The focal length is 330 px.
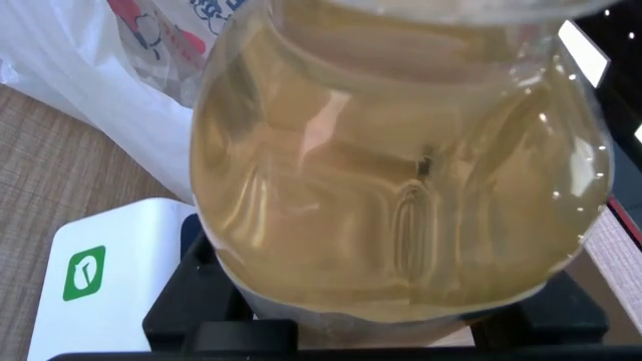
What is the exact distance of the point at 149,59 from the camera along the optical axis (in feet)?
0.821

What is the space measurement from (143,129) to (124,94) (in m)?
0.017

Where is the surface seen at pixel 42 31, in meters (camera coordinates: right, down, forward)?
(-0.103, -0.055, 0.121)

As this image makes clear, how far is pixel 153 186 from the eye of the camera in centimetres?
21.1

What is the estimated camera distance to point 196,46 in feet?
0.997

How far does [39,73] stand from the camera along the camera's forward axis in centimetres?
14.1

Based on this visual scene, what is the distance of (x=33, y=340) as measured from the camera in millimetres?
128

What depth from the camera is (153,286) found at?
4.91 inches

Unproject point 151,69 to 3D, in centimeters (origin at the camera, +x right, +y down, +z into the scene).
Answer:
(-12.8, -8.4, 25.0)

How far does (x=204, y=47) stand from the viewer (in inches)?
12.12

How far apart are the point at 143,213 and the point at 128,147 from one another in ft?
0.120

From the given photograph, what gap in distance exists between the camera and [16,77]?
5.83 inches

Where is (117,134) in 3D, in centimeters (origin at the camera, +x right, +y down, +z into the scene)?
(-9.2, -2.0, 14.9)

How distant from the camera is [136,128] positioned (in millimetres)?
146

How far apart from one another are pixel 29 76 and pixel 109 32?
0.054m
